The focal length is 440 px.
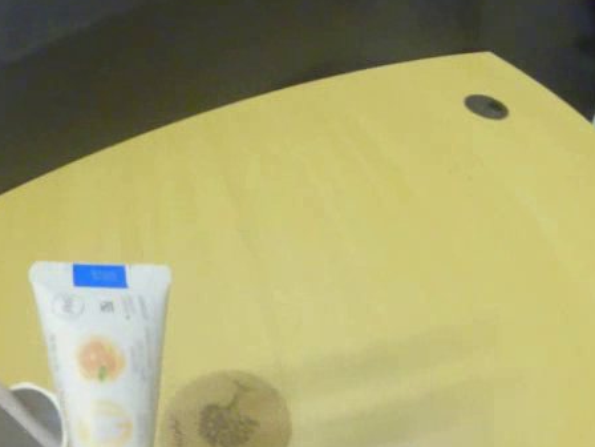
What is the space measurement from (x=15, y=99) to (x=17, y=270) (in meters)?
0.281

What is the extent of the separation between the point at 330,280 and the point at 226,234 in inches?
4.48

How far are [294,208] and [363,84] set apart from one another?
0.277 metres

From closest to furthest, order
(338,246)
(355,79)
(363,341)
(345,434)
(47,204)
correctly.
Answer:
(345,434) < (363,341) < (338,246) < (47,204) < (355,79)

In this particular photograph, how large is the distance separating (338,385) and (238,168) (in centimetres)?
28.7

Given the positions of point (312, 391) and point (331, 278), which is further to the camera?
point (331, 278)

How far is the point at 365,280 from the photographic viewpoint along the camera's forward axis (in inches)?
13.41

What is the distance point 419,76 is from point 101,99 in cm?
44.0

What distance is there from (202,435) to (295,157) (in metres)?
0.330

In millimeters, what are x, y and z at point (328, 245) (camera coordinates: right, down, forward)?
(27, 20, 372)

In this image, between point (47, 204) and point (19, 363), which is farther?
point (47, 204)

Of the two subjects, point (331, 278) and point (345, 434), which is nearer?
point (345, 434)

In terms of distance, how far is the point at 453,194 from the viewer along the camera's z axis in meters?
0.397

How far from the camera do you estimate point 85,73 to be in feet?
1.586

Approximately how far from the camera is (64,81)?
0.480 m

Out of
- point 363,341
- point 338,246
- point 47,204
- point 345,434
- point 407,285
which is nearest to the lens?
point 345,434

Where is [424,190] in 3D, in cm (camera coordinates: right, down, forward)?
(12.6, -3.9, 40.5)

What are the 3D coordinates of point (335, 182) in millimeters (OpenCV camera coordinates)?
(40, -46, 429)

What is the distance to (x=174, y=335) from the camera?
12.55 inches

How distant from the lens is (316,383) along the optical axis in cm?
28.0

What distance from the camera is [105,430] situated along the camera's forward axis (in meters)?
0.095

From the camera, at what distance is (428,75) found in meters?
0.568

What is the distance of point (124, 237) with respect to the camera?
0.415 meters
